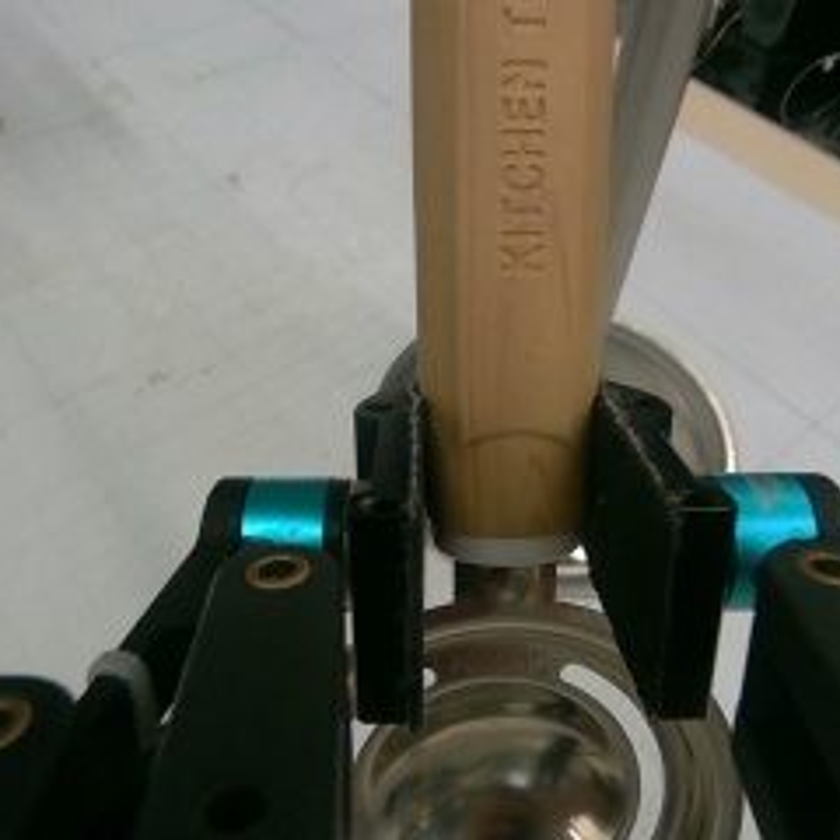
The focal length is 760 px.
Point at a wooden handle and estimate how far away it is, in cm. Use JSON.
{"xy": [512, 57], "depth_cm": 8.6}
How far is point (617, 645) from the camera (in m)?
0.09
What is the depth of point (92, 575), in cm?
26.5
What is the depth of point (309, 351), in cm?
33.5
